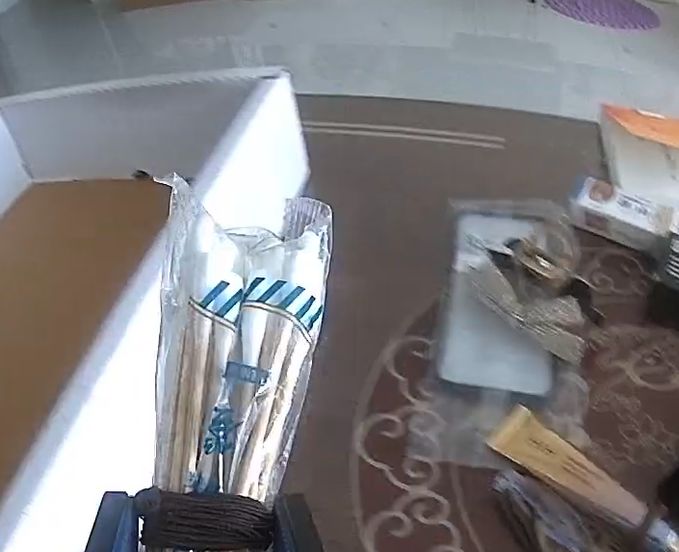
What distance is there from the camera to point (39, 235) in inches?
19.60

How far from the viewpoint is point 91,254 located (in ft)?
1.526

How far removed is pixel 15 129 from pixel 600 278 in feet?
1.759

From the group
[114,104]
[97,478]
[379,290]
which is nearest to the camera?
[97,478]

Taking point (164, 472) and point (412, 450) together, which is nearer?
point (164, 472)

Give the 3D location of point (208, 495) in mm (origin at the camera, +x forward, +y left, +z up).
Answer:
(104, 24, -41)

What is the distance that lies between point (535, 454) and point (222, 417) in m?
0.224

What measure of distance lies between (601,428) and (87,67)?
2574 millimetres

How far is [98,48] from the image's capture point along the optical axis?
2.490 meters

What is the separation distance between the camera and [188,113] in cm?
46.3

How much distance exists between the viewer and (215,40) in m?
2.280

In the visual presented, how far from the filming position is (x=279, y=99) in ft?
1.392

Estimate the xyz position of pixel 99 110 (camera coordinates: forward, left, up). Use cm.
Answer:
(48.1, 20.3, 15.2)

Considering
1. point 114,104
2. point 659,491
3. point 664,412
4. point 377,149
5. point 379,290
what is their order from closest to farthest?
point 659,491 → point 664,412 → point 379,290 → point 114,104 → point 377,149

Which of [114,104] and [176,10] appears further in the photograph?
[176,10]

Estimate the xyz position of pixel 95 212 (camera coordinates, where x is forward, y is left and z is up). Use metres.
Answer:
(0.509, 0.219, 0.062)

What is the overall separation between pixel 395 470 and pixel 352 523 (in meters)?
0.037

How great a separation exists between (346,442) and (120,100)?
342 mm

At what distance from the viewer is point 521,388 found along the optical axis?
1.051 ft

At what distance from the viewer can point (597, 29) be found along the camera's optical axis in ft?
6.568

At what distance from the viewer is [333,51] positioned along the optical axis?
2.049 meters

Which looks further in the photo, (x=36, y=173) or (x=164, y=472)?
(x=36, y=173)

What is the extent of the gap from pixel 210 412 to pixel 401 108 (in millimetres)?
508
